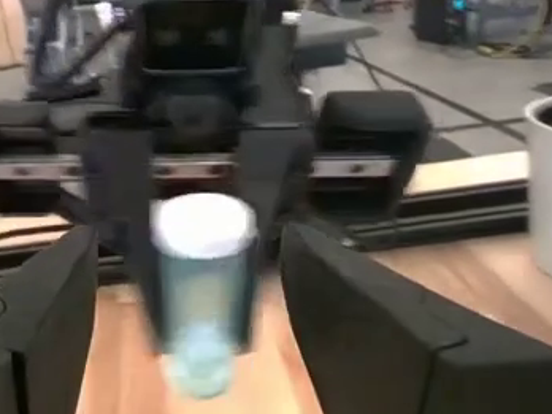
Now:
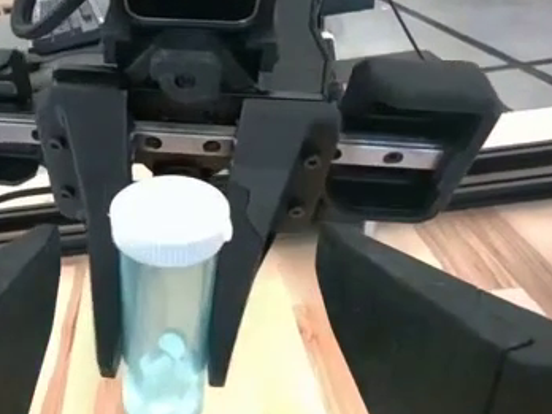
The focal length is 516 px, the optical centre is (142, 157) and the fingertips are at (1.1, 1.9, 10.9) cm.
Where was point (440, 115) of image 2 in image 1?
[389, 133]
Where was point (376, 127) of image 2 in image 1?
[343, 146]
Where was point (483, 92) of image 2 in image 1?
[417, 112]
